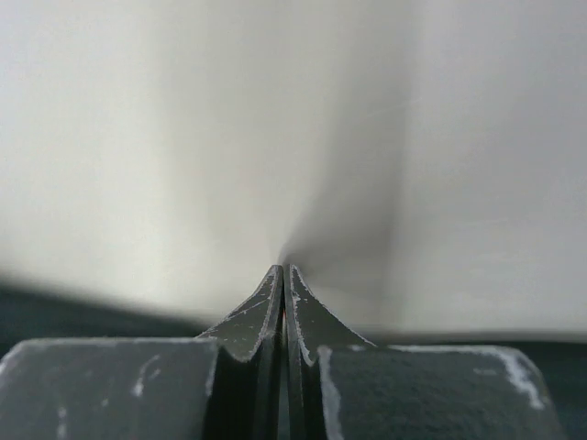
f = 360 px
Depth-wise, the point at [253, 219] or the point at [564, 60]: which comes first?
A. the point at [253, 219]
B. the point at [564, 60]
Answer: B.
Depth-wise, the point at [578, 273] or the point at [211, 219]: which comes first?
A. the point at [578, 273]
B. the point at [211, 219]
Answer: A.
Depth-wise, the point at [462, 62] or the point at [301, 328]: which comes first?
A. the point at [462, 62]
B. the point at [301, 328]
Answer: B.
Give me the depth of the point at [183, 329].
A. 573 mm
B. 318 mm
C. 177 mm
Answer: C.
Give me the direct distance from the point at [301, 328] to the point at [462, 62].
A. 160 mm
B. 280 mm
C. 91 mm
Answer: C.
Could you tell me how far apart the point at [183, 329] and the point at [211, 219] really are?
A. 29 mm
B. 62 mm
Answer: B.
